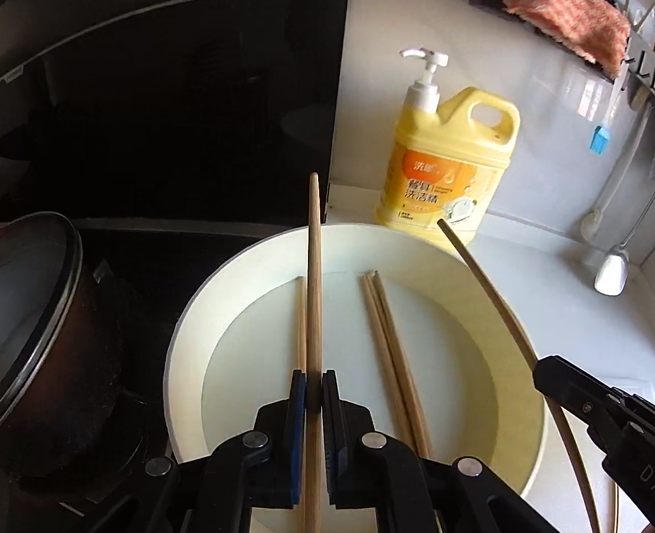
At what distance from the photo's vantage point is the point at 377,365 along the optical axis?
0.823 feet

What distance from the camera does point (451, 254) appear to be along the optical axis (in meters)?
0.28

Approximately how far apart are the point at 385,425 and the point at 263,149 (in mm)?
290

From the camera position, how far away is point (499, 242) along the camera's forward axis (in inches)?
17.42

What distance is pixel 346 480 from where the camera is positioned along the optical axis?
0.06m

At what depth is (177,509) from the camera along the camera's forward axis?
5.1 centimetres

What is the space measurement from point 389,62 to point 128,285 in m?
0.37

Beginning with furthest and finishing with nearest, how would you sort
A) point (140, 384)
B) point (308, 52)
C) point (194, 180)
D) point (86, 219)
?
point (86, 219), point (194, 180), point (308, 52), point (140, 384)

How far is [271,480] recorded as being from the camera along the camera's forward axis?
0.198 ft

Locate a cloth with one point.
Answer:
[561, 7]

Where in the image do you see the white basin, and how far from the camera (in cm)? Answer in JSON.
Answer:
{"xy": [222, 286], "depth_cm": 23.9}

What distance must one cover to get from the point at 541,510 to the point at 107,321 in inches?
15.67

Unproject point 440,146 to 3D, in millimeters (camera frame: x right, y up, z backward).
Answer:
(114, 124, -284)

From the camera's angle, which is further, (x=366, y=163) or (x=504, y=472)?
(x=366, y=163)

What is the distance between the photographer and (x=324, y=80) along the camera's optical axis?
0.845 feet

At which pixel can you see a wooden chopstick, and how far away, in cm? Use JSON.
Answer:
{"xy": [314, 265], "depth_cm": 17.2}

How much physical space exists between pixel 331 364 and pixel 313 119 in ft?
0.76

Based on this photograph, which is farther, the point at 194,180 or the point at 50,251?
the point at 194,180

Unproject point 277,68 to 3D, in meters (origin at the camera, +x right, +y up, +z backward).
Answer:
(-0.044, 0.189, -0.249)

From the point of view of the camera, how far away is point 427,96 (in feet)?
0.86
